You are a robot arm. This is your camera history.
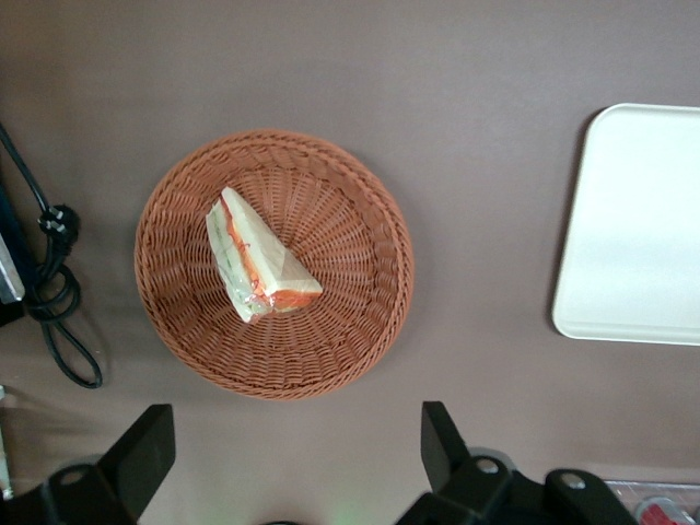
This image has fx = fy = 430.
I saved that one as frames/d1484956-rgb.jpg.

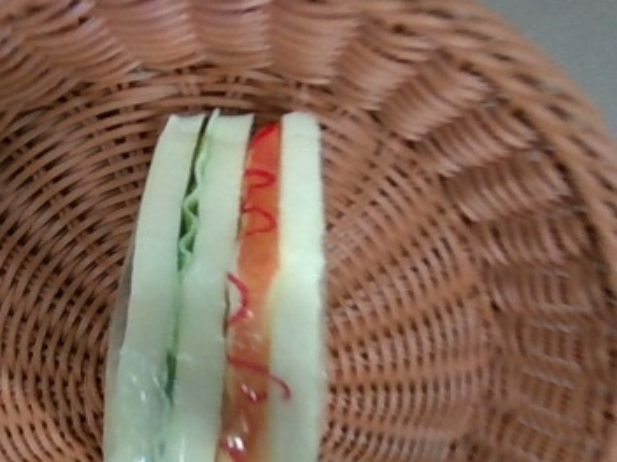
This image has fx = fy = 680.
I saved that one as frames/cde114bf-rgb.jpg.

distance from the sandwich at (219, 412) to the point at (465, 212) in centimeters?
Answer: Estimated: 12cm.
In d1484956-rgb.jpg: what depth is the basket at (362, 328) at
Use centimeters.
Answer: I'd say 49cm.
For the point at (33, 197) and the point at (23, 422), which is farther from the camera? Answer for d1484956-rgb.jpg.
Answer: The point at (23, 422) is the farther one.
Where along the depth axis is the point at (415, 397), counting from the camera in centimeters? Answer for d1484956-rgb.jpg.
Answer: The depth is 54cm.
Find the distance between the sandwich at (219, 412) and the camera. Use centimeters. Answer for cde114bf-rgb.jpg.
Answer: 16cm, roughly.
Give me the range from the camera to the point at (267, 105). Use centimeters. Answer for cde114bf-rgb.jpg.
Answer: The depth is 22cm.
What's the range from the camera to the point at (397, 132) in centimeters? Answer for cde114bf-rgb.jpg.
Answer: Maybe 23cm.
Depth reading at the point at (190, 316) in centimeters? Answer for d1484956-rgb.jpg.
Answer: Close to 49cm.
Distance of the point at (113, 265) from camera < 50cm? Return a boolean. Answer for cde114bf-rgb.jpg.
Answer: True
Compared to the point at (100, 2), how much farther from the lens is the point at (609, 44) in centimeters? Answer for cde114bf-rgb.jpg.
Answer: It's 7cm farther away.
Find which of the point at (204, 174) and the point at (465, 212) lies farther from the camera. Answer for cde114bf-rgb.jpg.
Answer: The point at (465, 212), by depth.
